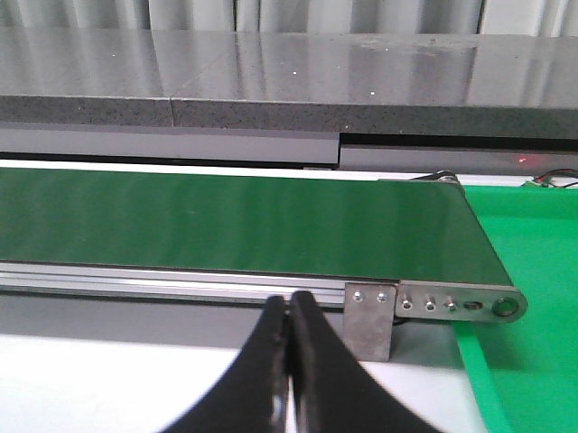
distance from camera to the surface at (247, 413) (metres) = 0.07
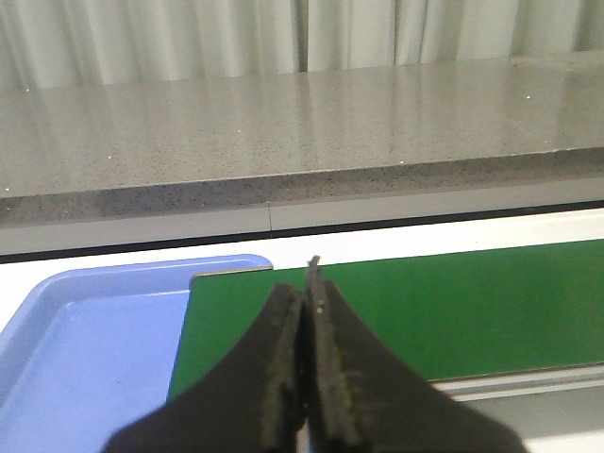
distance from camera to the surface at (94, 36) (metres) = 1.06
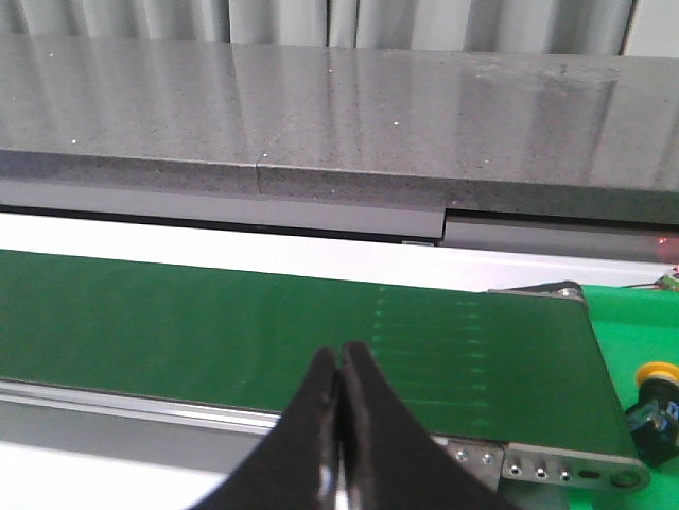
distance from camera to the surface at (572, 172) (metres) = 0.56
